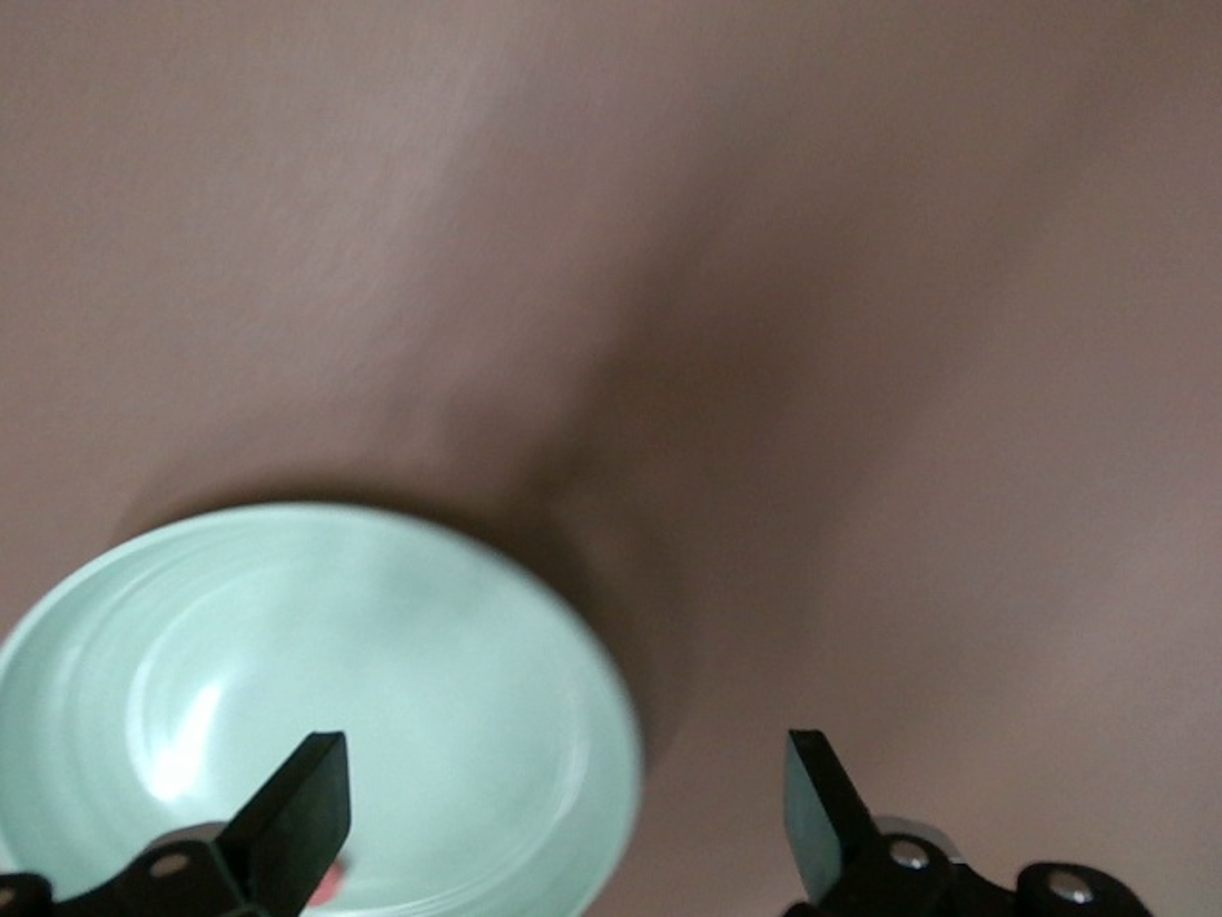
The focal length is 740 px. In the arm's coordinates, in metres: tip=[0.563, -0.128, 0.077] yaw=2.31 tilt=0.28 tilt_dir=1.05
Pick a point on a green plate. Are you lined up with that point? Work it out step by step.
Green plate: at (235, 631)
Spot straight below the gripper: (563, 610)
Offset right in the image ≈ -0.103 m
Offset up in the image ≈ -0.010 m
Image right, in the arm's axes = (cos(yaw), sin(yaw)) = (cos(2.31), sin(2.31)) = (-0.674, 0.739)
Image up, in the arm's axes = (-sin(yaw), cos(yaw)) = (-0.739, -0.674)
Move = offset right * image right + offset up * image up = -0.103 * (-0.674, 0.739) + (-0.010) * (-0.739, -0.674) = (0.077, -0.069) m
New position = tip + move = (0.563, -0.128) + (0.077, -0.069) = (0.640, -0.197) m
Distance to move = sqrt(0.077^2 + (-0.069)^2) = 0.103 m
Lined up (within 0.02 m)? 0.103 >= 0.02, so no
